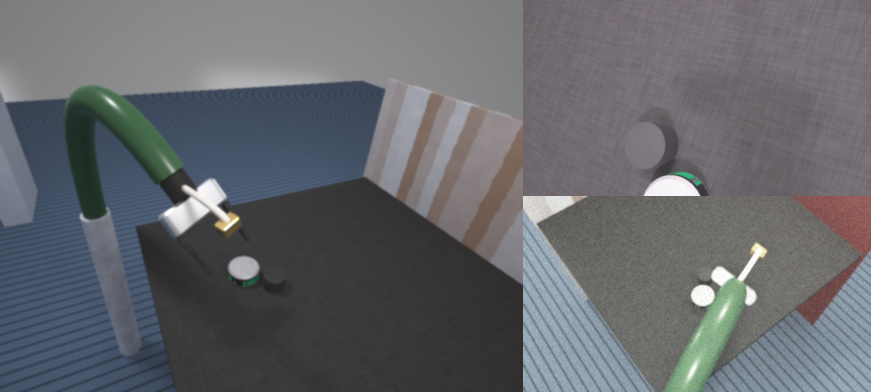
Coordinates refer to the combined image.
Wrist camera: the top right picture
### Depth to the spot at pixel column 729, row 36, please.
About 30.7 cm

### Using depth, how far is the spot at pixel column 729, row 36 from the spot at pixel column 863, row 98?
About 18.1 cm

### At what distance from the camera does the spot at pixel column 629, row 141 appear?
About 29.4 cm

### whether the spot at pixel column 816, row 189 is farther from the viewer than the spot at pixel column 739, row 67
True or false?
False

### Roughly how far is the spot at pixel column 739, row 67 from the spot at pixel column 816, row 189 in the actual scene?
About 17.7 cm

